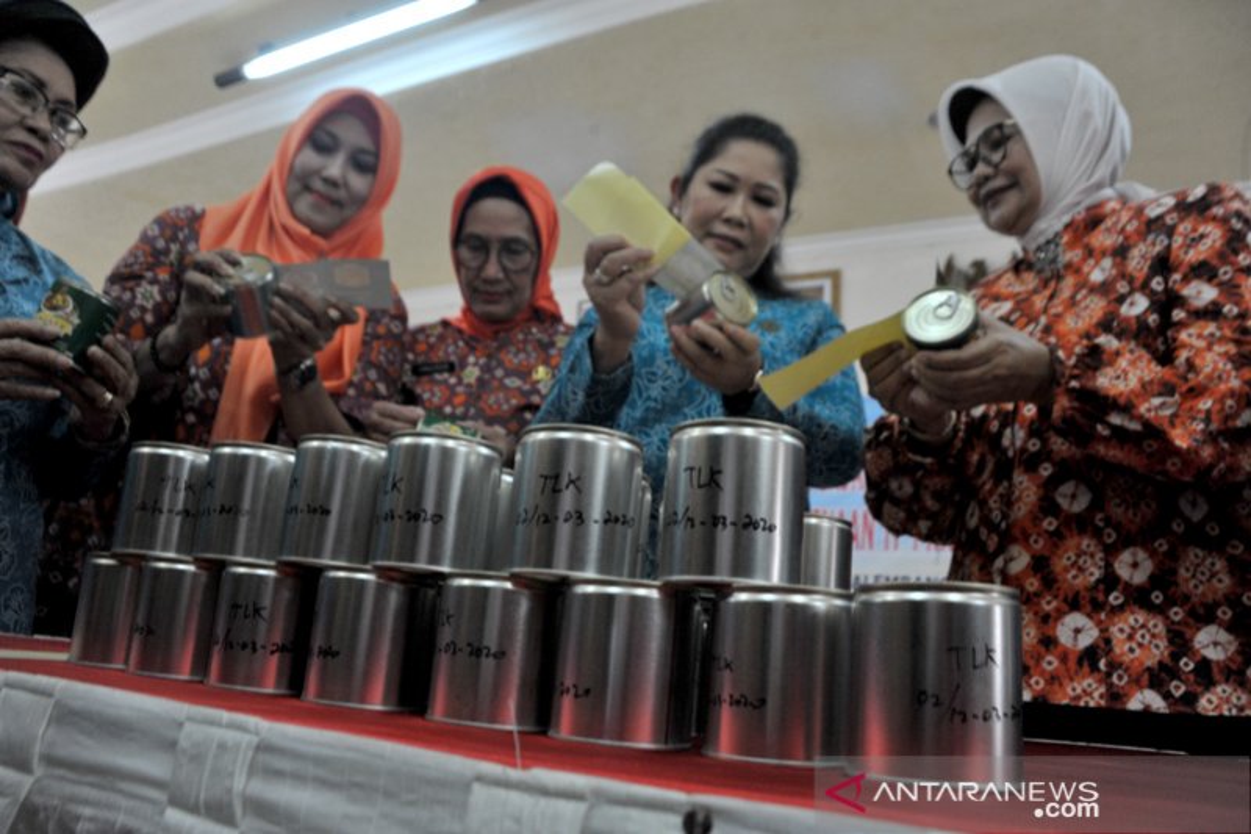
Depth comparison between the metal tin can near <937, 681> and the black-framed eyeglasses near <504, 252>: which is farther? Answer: the black-framed eyeglasses
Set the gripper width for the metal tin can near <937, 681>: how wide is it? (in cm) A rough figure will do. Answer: about 10 cm
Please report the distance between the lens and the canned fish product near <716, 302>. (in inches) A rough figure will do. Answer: about 49 in
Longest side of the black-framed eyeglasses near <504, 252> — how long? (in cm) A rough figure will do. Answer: about 11 cm
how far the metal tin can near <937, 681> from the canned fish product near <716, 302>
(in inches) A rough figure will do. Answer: about 20 in
